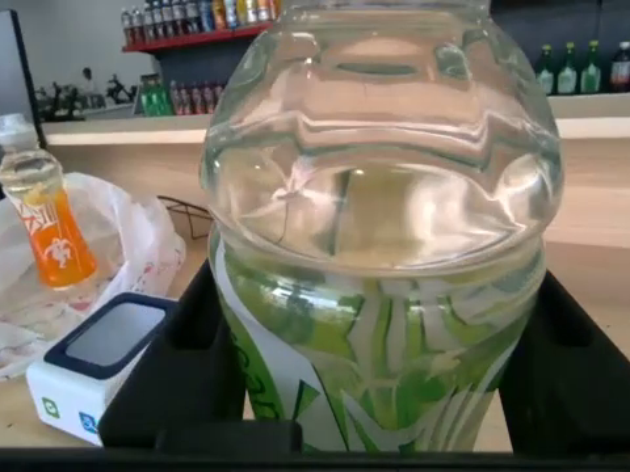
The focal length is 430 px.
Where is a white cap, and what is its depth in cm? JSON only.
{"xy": [16, 135], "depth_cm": 49.9}
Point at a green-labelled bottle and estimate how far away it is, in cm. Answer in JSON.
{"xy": [591, 74], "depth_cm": 152.2}
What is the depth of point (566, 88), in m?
1.570
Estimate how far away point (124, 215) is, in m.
0.544
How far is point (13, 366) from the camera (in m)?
0.406
